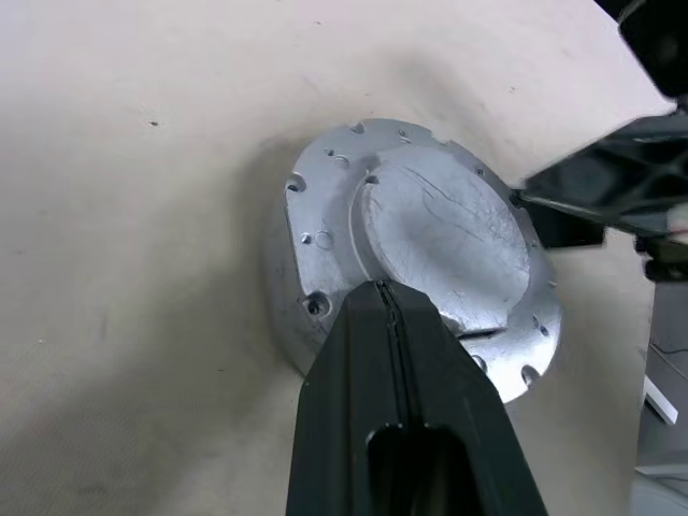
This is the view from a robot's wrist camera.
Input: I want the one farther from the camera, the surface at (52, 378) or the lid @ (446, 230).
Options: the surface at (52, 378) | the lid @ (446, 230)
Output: the lid @ (446, 230)
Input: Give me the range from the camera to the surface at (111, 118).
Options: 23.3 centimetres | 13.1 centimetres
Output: 13.1 centimetres
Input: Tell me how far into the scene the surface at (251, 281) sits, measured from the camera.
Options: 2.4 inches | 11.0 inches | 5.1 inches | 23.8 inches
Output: 5.1 inches
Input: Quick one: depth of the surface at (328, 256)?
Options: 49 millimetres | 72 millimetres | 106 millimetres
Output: 106 millimetres
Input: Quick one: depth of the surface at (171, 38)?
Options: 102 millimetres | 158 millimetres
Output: 158 millimetres
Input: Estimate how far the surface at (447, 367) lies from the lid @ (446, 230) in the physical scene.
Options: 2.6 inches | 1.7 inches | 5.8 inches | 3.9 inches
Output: 2.6 inches
